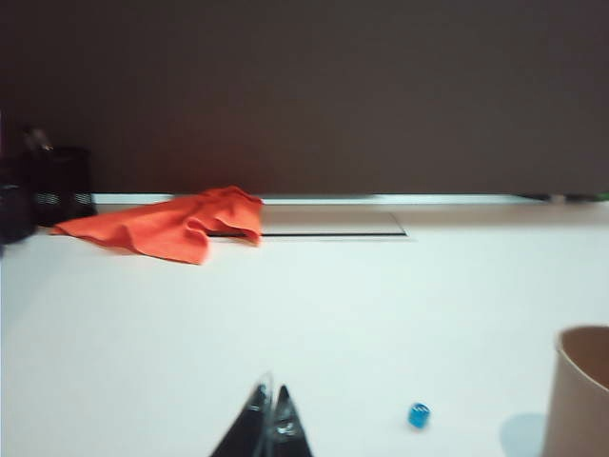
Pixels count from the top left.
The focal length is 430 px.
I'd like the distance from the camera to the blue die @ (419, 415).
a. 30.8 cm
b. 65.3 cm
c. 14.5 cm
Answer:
a.
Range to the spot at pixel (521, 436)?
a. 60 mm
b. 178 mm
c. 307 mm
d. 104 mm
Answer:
c.
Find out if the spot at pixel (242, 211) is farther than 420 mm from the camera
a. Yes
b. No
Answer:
a.
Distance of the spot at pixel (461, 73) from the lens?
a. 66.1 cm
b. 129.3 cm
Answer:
a.
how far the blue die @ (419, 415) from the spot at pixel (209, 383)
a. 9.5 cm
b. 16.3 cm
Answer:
b.
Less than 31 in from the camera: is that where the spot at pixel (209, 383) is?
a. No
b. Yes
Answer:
b.
